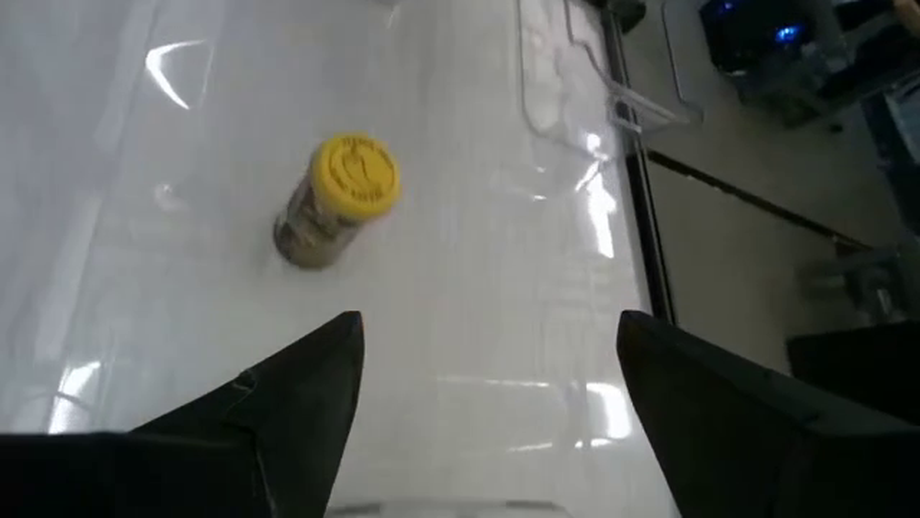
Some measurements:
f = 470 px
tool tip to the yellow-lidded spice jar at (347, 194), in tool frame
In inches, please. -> left by 2.7; up by 0.1; forward by 5.6
